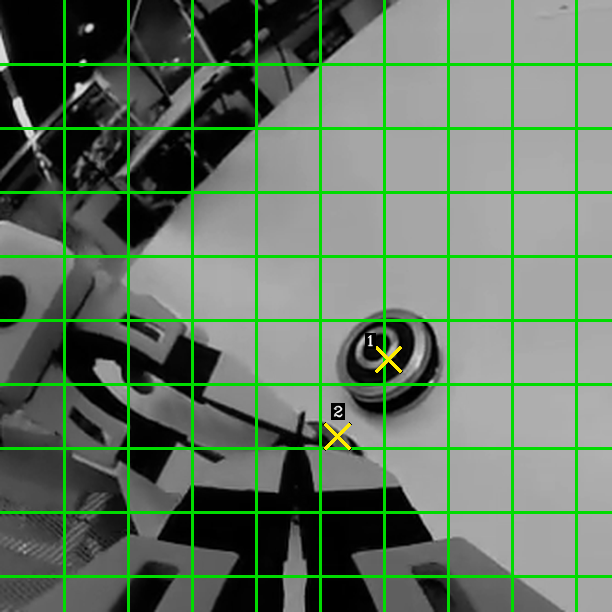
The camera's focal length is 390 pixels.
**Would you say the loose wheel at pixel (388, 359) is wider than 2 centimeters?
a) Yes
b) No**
a

